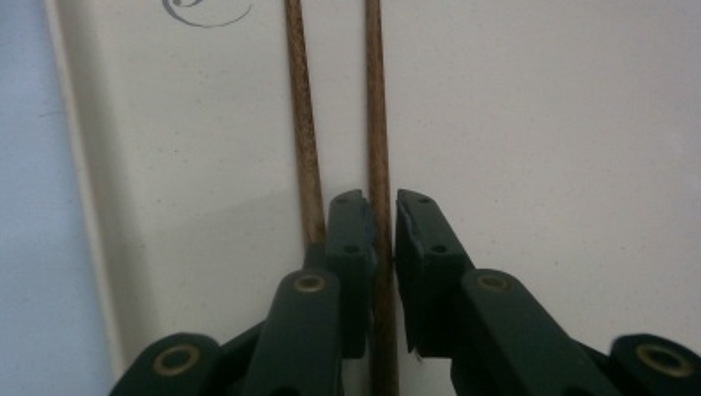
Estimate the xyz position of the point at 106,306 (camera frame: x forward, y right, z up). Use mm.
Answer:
(94, -61, -27)

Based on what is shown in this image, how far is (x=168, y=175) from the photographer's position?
10.7cm

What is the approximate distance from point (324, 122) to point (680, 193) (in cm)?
15.0

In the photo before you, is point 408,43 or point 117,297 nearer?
point 117,297

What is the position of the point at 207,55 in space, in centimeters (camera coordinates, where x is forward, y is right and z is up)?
(12.3, -4.6, 4.6)

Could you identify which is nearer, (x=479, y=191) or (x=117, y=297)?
(x=117, y=297)

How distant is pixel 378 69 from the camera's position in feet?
0.452

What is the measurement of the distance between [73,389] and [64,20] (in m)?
0.104

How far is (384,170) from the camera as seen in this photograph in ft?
0.397

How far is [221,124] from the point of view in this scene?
4.60 inches

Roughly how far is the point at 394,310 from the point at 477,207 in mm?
56

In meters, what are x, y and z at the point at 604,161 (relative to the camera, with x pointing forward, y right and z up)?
(0.154, 0.101, 0.014)

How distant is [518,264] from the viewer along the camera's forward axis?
0.129 m

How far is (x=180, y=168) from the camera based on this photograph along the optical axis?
0.358ft

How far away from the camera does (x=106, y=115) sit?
108mm

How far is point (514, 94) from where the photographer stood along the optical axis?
153mm

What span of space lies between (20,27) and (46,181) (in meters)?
0.050

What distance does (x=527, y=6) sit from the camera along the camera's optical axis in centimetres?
17.3

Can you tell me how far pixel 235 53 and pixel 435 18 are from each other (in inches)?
3.22

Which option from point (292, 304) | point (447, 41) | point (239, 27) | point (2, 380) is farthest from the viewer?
point (447, 41)

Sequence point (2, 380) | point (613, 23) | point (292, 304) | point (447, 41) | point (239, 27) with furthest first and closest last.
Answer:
point (613, 23) → point (447, 41) → point (239, 27) → point (2, 380) → point (292, 304)

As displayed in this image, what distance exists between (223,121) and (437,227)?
0.074 metres

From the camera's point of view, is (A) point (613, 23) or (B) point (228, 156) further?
(A) point (613, 23)
